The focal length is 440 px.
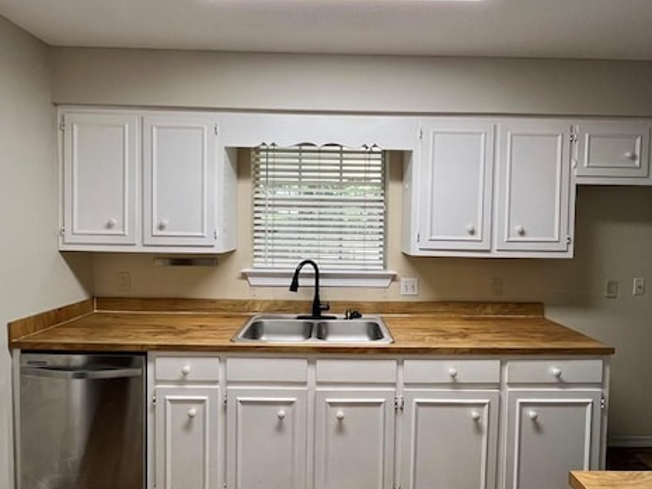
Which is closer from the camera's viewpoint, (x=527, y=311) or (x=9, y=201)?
(x=9, y=201)

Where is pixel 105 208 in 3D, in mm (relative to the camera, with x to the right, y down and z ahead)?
(-1235, -207, 2505)

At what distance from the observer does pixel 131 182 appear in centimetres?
249

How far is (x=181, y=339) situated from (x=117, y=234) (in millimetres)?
760

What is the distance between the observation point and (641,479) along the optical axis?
102 centimetres

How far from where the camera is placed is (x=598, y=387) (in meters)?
2.14

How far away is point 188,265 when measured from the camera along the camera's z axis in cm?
282

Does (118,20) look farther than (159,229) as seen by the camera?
No

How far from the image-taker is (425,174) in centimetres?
246

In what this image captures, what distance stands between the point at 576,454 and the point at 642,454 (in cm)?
101

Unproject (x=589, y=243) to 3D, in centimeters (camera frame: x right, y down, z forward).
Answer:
(171, -1, 276)

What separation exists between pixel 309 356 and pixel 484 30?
5.87ft

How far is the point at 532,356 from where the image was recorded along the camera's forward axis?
2.13 m

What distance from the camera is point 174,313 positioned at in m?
2.80

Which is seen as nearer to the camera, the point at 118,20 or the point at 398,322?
the point at 118,20

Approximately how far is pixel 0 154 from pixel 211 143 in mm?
966

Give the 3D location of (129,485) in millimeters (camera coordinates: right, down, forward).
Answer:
(-957, 1180, 2199)

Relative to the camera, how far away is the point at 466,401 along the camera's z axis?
2.15m

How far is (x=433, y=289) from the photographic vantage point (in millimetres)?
2776

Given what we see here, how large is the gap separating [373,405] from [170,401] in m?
1.00

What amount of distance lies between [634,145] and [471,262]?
1124 mm
